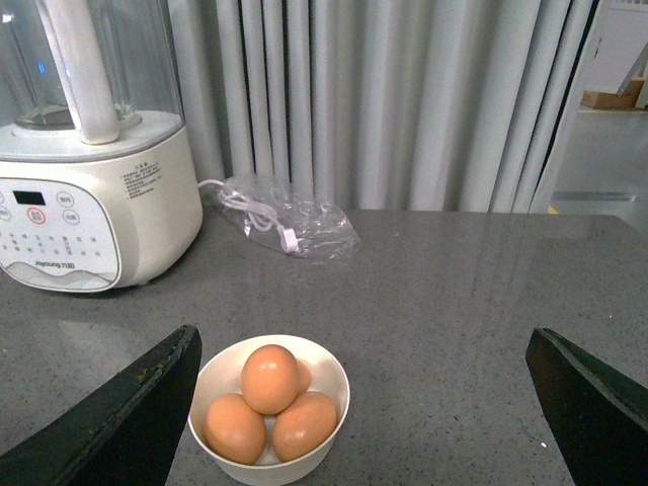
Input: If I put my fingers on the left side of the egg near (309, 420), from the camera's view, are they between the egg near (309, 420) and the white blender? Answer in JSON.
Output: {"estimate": "yes"}
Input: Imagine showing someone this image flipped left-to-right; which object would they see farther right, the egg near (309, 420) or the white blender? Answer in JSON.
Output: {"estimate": "the white blender"}
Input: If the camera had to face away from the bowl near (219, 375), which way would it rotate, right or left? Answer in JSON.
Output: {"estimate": "right"}
